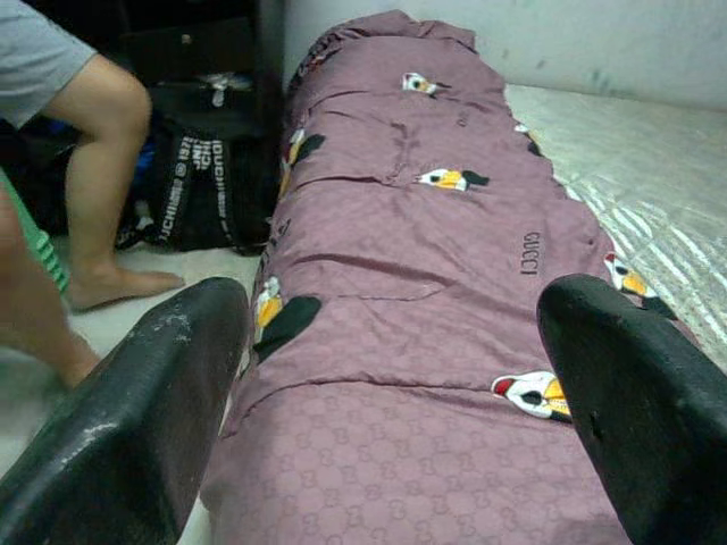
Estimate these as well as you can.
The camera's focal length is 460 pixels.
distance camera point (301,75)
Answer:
132.8 cm
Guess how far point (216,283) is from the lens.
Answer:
9.3 cm
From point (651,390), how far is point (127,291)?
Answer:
111.7 cm
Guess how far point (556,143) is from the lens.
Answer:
109.4 cm
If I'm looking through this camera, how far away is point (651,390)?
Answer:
6.3 cm
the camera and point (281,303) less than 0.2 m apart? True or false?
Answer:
false
